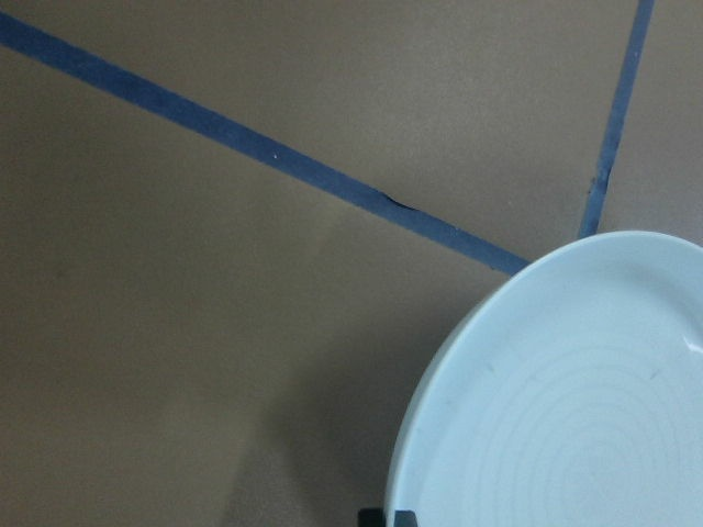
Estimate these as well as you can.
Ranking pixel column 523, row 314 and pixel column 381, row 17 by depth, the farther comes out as pixel column 381, row 17.
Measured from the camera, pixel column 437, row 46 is 21.6 cm away.
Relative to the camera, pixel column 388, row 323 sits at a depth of 20.1 cm.
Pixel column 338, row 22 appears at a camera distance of 20.0 cm.
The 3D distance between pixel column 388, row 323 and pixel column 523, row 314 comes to 5.1 cm.
